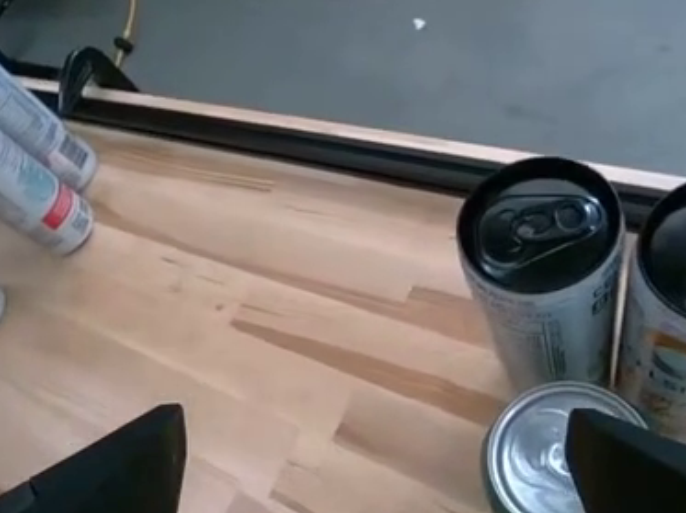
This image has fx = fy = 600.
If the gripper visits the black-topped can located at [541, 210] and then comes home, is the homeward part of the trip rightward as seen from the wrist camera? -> no
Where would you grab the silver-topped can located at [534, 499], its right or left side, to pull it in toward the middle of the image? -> left
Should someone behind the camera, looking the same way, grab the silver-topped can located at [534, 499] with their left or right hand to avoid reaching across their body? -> right
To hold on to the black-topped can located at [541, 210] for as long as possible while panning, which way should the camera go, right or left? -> right
